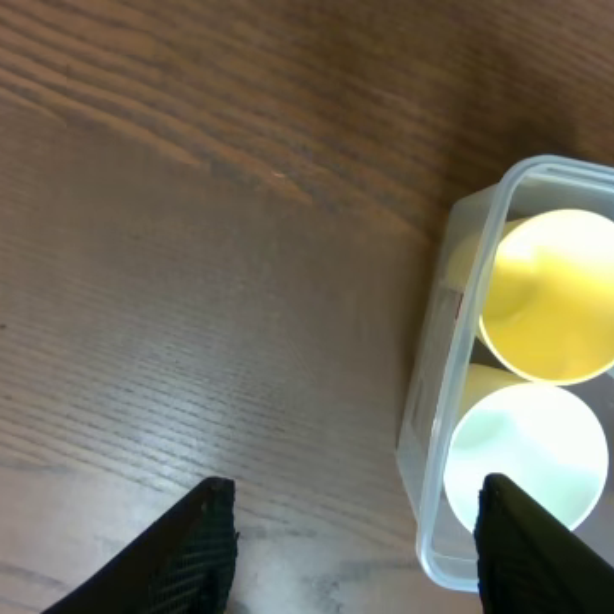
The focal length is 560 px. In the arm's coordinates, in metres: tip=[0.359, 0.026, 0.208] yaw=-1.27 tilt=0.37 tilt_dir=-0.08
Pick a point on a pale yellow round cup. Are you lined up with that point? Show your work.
Pale yellow round cup: pixel (568, 292)
Spot straight below the gripper: (285, 324)
Error right in the image ≈ 0.143 m
Error up in the image ≈ 0.021 m
Image right, in the arm's axes = (cos(yaw), sin(yaw)) = (cos(-1.27), sin(-1.27)) = (0.296, -0.955)
Image up, in the arm's axes = (-sin(yaw), cos(yaw)) = (0.955, 0.296)
Move = error right * image right + error up * image up = 0.143 * (0.296, -0.955) + 0.021 * (0.955, 0.296) = (0.062, -0.130) m
Goal = tip + move = (0.359, 0.026) + (0.062, -0.130) = (0.421, -0.104) m
Distance to move = sqrt(0.062^2 + (-0.130)^2) = 0.144 m
Lined up (within 0.02 m)? 0.144 >= 0.02, so no
